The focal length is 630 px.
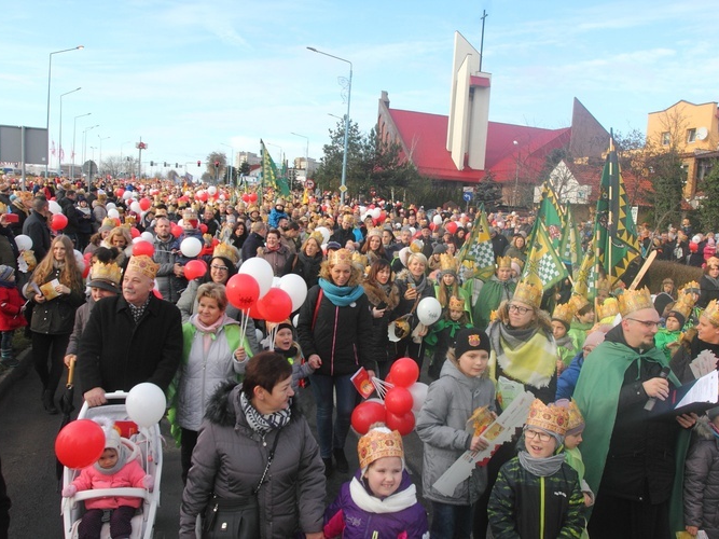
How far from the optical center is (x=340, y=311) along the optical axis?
537 centimetres

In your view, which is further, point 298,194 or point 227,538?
point 298,194

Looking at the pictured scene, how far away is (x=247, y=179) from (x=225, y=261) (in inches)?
1927

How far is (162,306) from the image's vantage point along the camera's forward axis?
437 cm

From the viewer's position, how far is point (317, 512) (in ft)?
10.5

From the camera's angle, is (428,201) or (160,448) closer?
(160,448)

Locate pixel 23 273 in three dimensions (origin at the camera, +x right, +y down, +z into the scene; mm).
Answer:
(-4327, 48, 8181)

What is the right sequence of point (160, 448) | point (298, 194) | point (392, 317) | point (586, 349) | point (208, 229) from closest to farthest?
point (160, 448)
point (586, 349)
point (392, 317)
point (208, 229)
point (298, 194)

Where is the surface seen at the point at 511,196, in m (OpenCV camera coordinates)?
(10.45, -5.00, 42.94)

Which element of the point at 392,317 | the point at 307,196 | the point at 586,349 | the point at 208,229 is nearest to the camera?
the point at 586,349

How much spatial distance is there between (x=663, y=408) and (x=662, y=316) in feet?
12.9

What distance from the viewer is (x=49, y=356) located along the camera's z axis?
21.4 ft

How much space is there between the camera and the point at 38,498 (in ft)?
16.1

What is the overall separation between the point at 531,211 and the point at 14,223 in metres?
27.7

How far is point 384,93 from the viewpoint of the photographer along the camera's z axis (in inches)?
2523

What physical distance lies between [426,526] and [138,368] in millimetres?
2210

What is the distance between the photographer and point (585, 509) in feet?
11.7

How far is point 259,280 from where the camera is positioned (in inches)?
203

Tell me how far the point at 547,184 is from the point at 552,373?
6.23 m

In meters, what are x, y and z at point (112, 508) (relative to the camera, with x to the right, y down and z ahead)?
(-1.39, 1.35, 3.58)

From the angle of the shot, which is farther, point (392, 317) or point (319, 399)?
point (392, 317)

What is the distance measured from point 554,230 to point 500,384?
7146 millimetres

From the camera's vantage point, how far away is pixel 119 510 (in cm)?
357
